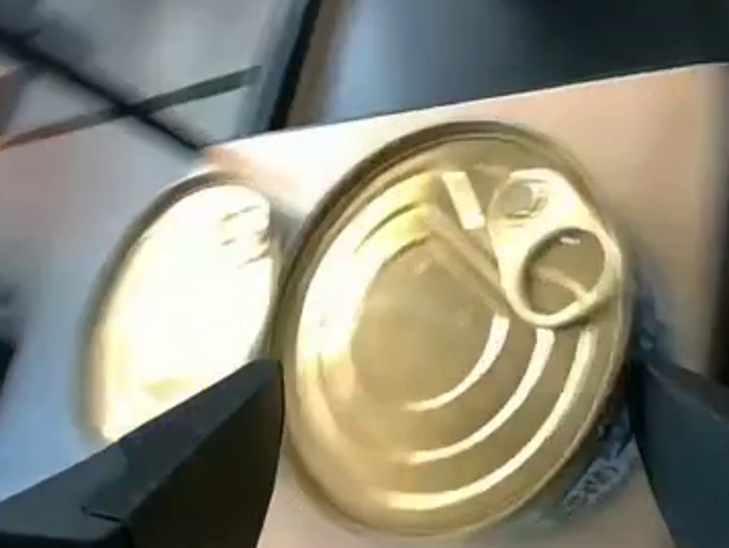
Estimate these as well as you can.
Input: What depth would a depth sensor at the camera report for the surface at (648, 391)? No need to be exact.
Output: I'd estimate 10 cm.
Input: What's the depth of the surface at (25, 289) in this frame? No need to be exact.
Output: Roughly 267 cm.
Input: Quick one: depth of the surface at (309, 344)? No need to be exact.
Output: I'd say 14 cm.
Input: Depth-wise, which is further back, the surface at (239, 3) or the surface at (652, 287)?
Output: Farther: the surface at (239, 3)
Input: What is the true 3D distance from the surface at (460, 448) to the surface at (309, 344)? No need to be exact.
Output: Close to 4 cm.
